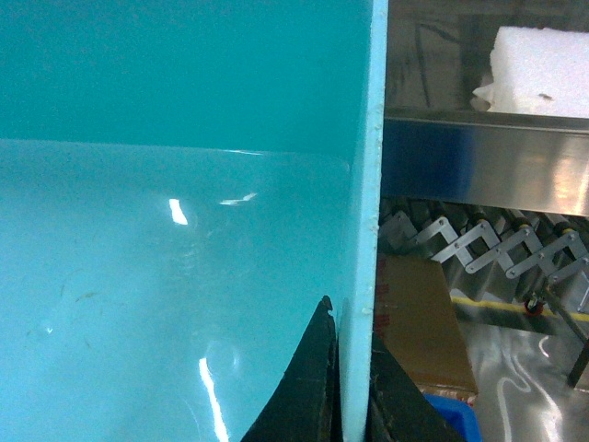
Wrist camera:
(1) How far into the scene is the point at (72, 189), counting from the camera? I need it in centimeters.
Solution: 20.7 cm.
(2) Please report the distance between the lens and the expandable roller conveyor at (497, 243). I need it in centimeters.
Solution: Depth: 105.7 cm.
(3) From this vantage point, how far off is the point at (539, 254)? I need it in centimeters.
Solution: Estimated at 101.2 cm.
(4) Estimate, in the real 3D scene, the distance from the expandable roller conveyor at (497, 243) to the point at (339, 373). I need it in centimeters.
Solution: I'd say 112.4 cm.
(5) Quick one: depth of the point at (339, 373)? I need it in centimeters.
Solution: The camera is 8.1 cm from the point at (339, 373).
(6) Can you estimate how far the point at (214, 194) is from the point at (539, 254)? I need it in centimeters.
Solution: Around 108.2 cm, point to point.
